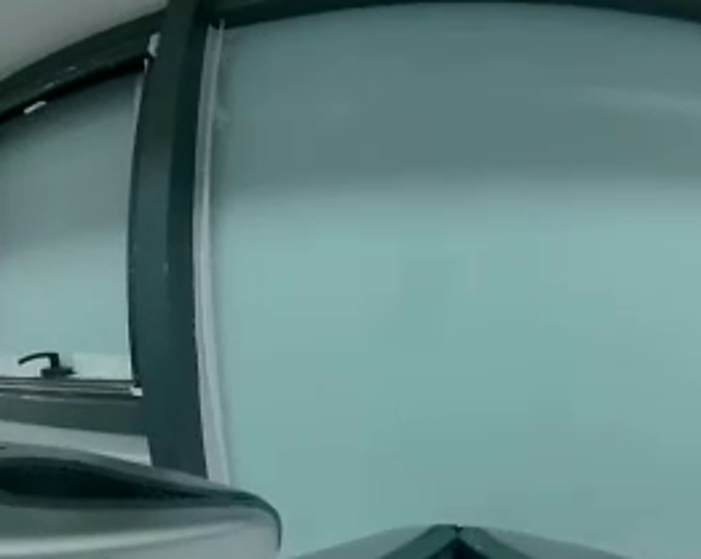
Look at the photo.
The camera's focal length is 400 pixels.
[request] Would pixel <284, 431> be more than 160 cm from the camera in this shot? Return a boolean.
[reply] False
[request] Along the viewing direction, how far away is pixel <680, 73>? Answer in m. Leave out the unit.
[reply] 0.643
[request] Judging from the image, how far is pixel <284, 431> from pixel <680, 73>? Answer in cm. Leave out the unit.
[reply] 112.2
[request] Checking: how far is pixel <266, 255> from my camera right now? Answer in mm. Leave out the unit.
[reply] 819
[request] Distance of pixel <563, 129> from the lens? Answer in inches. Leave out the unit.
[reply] 27.5
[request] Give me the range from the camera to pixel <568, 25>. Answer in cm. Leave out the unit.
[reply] 71.0
